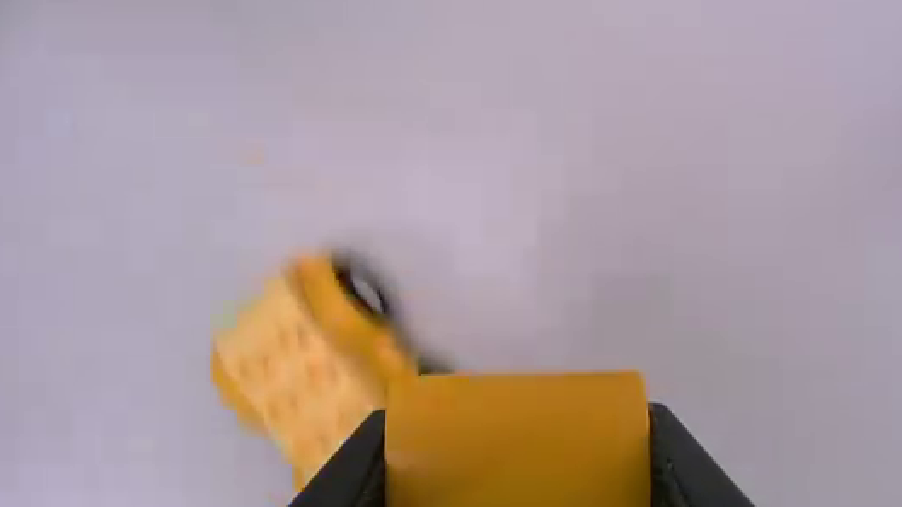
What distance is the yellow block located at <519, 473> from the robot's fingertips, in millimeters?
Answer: 17 mm
